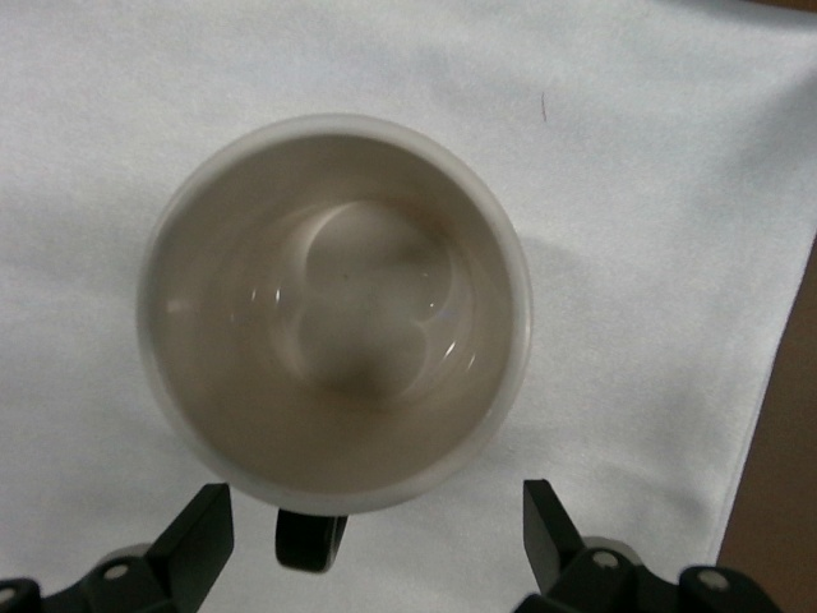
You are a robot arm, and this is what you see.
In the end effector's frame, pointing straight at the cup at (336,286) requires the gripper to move up.
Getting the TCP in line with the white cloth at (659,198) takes 11 cm to the right and 10 cm up.
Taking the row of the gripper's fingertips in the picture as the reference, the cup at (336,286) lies above it.
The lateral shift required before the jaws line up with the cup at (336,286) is 2 cm to the left.
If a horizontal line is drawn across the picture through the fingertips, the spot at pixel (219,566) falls below it.
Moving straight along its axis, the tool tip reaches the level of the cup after 4 cm.
